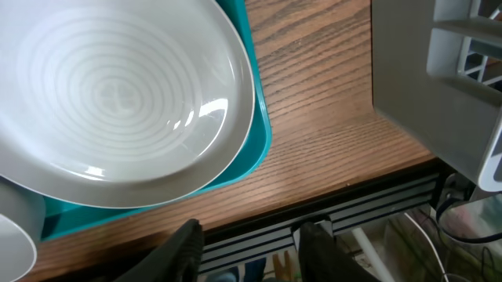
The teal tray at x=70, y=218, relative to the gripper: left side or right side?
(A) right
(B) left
(B) left
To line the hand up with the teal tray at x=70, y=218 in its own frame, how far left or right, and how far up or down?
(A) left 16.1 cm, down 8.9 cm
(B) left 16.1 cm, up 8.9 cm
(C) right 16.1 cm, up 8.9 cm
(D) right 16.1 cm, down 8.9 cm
(A) left 16.1 cm, down 8.9 cm
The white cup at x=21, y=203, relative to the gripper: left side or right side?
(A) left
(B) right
(A) left
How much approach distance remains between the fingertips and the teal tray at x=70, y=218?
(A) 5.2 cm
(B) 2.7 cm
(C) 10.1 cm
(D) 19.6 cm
(C) 10.1 cm
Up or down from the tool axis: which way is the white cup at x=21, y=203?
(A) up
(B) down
(B) down
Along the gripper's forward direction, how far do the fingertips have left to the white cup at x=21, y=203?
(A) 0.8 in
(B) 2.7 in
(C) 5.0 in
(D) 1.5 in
(B) 2.7 in
